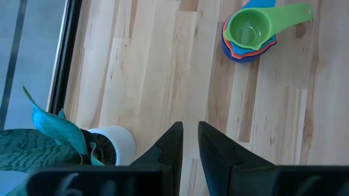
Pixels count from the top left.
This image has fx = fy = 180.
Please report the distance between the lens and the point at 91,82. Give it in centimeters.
I'd say 39.6 cm.

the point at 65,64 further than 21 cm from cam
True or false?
True

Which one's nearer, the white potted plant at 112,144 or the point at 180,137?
The point at 180,137 sits closer.

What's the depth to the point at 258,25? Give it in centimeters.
The depth is 28.9 cm.

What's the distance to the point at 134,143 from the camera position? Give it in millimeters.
Depth: 367 mm.

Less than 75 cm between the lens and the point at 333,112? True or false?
True

